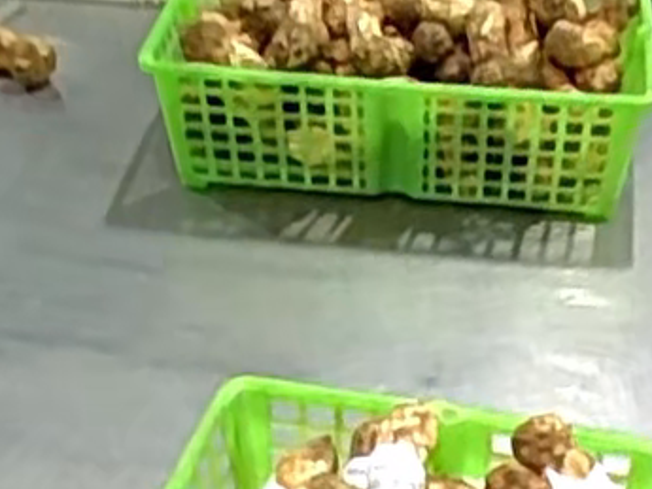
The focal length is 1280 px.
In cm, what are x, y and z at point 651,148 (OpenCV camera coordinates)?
(23.9, -7.1, 93.0)

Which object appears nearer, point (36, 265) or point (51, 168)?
point (36, 265)

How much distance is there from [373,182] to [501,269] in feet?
0.36

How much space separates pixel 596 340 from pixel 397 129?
18.7 cm

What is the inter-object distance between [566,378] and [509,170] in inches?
6.39

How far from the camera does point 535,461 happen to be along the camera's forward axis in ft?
1.82

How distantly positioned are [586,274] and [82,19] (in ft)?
1.66

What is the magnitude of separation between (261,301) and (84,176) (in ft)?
0.62

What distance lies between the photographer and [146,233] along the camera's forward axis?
836 mm

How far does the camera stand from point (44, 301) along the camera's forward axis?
2.616 feet

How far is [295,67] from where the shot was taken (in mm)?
804

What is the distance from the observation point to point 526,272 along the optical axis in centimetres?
81.5

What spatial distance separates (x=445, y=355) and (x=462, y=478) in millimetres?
201

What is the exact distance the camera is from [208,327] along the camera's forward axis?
0.77m

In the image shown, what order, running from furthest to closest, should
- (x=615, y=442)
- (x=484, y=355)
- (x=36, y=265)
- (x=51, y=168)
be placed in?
1. (x=51, y=168)
2. (x=36, y=265)
3. (x=484, y=355)
4. (x=615, y=442)

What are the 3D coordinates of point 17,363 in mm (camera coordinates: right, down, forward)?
(-174, 68, 751)

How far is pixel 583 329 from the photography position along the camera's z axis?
2.521 feet

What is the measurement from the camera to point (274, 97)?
81.8cm

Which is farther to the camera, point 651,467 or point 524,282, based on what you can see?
point 524,282

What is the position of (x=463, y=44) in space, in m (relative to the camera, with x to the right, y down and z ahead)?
(0.093, -0.135, 0.861)

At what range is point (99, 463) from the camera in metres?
0.69

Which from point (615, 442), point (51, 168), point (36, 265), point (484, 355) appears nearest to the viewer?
point (615, 442)

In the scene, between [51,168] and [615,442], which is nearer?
[615,442]
